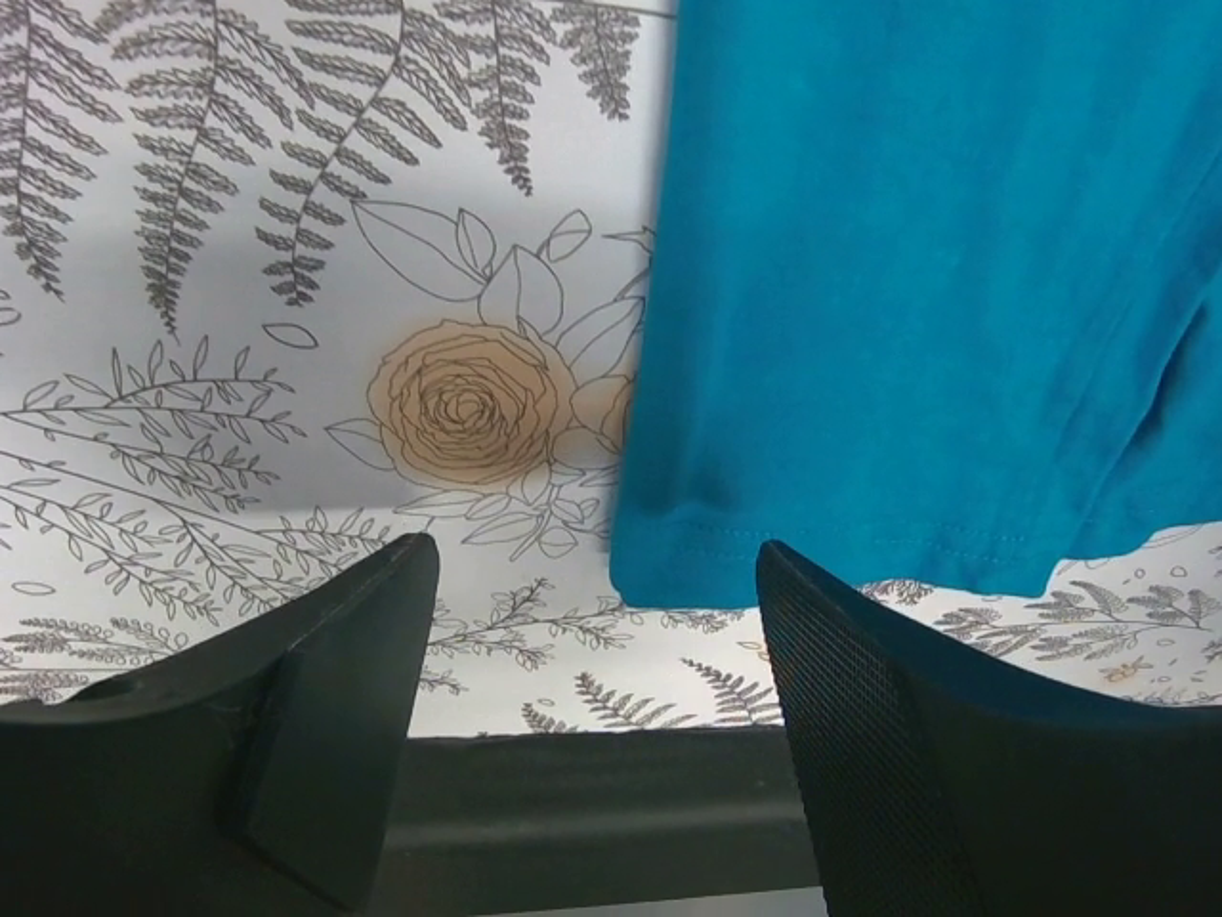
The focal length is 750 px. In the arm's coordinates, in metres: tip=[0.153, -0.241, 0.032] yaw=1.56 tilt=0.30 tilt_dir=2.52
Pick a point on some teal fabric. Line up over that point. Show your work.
Teal fabric: pixel (940, 234)
Spot straight below the gripper: (574, 491)
Error right in the image ≈ 0.068 m
Error up in the image ≈ 0.056 m
Image right, in the arm's axes = (cos(yaw), sin(yaw)) = (cos(1.56), sin(1.56)) = (0.011, 1.000)
Image up, in the arm's axes = (-sin(yaw), cos(yaw)) = (-1.000, 0.011)
Move = error right · image right + error up · image up = 0.068 · (0.011, 1.000) + 0.056 · (-1.000, 0.011) = (-0.055, 0.069) m
New position = tip + move = (0.153, -0.241) + (-0.055, 0.069) = (0.098, -0.172) m
Length of the move = √((-0.055)² + 0.069²) = 0.088 m
Lined up already (within 0.02 m)? 0.088 ≥ 0.02, so no
